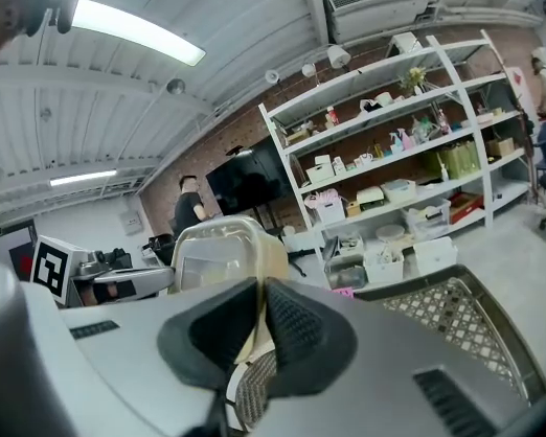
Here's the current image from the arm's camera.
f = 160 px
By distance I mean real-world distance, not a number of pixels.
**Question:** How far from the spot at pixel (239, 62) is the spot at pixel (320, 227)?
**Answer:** 2.30 meters

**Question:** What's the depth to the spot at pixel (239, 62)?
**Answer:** 1.45 meters

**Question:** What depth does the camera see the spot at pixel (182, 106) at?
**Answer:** 1.63 meters

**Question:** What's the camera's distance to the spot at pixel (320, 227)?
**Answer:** 1.56 meters

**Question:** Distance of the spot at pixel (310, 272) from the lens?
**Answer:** 1.91 meters

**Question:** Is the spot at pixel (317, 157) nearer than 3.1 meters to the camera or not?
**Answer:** yes

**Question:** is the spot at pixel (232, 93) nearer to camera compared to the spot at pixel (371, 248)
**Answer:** no

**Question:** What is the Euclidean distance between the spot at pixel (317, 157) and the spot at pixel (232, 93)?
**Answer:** 1.92 meters

